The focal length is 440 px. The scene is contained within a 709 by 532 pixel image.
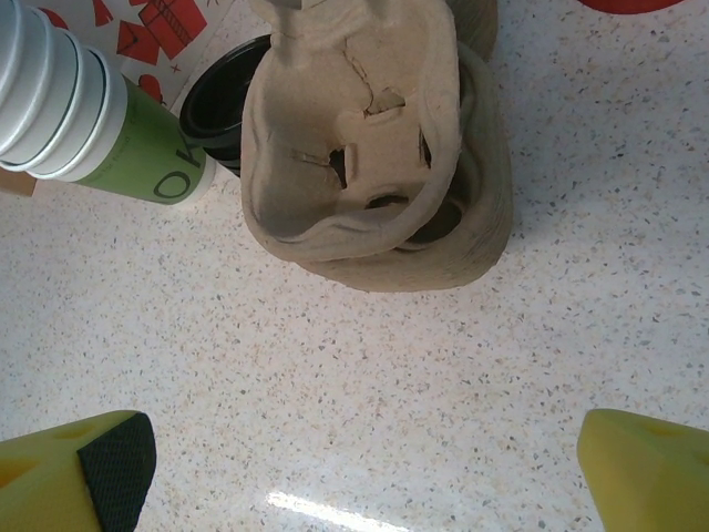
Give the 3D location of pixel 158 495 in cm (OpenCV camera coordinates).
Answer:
(-15.0, 17.2, 32.8)

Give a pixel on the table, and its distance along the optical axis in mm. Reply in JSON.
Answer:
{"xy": [332, 443], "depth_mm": 279}

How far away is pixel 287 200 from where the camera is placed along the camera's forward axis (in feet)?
0.64

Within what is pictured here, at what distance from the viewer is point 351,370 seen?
28.2 centimetres

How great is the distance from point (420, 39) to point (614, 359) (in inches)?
7.26

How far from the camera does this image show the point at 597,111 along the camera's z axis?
247 millimetres

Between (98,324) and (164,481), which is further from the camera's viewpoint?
(98,324)

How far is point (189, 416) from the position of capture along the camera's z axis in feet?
1.08

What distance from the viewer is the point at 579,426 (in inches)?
8.89

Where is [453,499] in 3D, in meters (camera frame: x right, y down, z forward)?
(0.055, 0.130, 0.245)

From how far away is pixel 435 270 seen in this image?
184mm

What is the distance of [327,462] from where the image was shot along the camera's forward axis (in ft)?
0.91

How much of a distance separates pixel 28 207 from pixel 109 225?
0.14m

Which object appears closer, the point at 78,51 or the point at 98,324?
the point at 78,51

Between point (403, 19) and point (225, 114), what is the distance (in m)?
0.17

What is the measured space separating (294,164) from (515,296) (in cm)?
14.5

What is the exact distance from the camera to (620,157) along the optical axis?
0.782ft

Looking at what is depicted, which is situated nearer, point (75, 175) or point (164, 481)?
point (75, 175)
